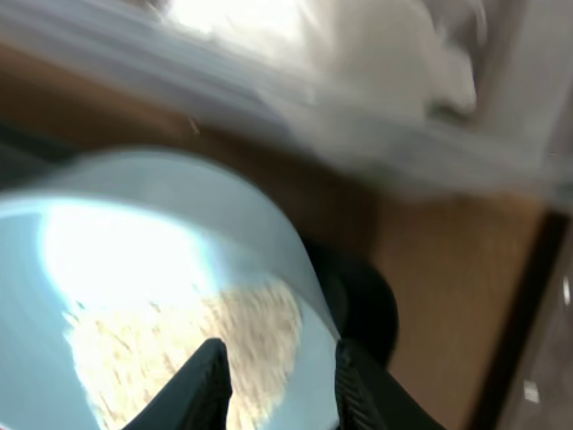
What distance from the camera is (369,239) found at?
7.06 inches

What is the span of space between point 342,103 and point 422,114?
3.7cm

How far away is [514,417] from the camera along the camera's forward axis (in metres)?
0.173

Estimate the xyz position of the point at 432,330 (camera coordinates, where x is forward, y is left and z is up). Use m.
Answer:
(0.176, -0.064, -0.051)

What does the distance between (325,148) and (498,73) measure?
0.290ft

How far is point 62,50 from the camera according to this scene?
187 mm

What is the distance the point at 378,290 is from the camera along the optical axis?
17.3cm

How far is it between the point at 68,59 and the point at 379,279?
176 mm

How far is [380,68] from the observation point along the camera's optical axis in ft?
0.601

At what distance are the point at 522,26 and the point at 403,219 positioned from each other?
0.356ft

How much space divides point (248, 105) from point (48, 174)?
0.319 ft

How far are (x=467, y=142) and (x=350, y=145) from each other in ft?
0.177

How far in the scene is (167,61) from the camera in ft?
0.611

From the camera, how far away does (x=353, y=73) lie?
184mm

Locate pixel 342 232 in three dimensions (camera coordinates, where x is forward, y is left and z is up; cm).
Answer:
(18.0, -2.5, -0.8)

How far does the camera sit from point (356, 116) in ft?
0.602

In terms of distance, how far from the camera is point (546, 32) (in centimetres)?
18.8

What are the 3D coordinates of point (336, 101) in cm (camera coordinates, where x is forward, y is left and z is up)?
(18.4, -2.3, 5.2)
